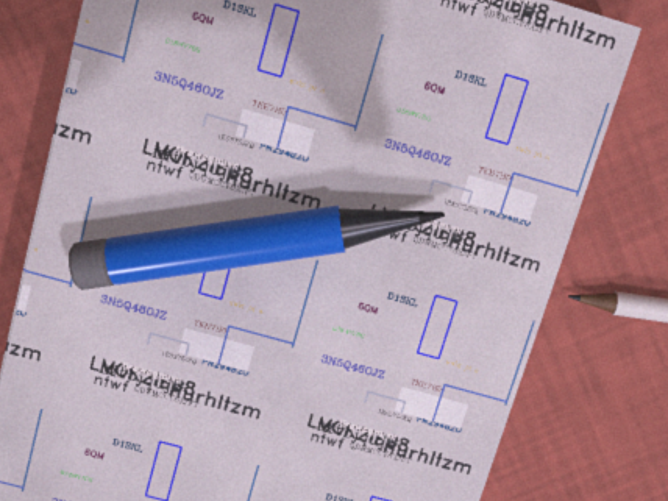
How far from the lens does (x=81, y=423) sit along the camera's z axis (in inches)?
11.68

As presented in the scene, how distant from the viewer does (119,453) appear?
0.979 ft

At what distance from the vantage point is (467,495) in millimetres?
299

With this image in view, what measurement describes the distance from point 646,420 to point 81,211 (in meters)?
0.196

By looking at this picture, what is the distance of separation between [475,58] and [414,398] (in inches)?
4.11

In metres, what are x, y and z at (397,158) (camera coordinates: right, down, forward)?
(0.018, -0.027, 0.277)

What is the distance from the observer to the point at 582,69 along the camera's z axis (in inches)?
10.63

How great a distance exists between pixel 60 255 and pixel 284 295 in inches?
2.65

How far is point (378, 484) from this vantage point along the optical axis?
0.981ft

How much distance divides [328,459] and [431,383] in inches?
1.60

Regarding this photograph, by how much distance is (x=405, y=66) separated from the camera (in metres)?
0.271

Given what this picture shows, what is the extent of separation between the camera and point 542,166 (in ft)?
0.907

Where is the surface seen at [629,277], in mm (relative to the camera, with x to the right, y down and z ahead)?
(97, 9, 307)

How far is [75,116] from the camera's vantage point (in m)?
0.277
